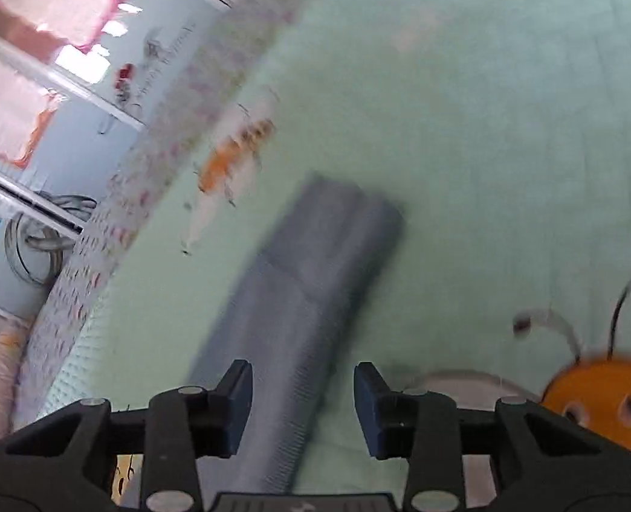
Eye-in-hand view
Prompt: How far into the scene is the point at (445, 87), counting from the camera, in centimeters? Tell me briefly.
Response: Depth: 23.4 centimeters.

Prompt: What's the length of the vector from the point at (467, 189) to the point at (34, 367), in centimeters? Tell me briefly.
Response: About 122.8 centimeters apart.

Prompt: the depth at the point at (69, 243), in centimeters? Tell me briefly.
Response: It's 217.8 centimeters away.

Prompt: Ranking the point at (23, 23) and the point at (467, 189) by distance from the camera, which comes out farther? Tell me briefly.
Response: the point at (23, 23)

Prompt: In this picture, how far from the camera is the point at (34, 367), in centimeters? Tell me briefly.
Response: About 103.1 centimeters.

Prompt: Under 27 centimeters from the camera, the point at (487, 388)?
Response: Yes

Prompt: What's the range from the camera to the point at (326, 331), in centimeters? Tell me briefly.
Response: 20.4 centimeters, roughly.

